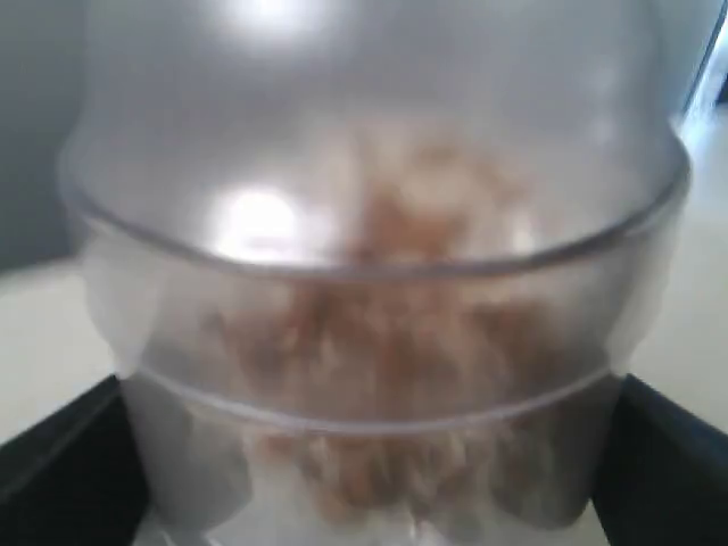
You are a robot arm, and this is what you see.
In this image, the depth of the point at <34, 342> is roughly 39 cm.
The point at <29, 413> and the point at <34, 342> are 7 cm apart.
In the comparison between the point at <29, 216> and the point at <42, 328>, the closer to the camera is the point at <42, 328>.
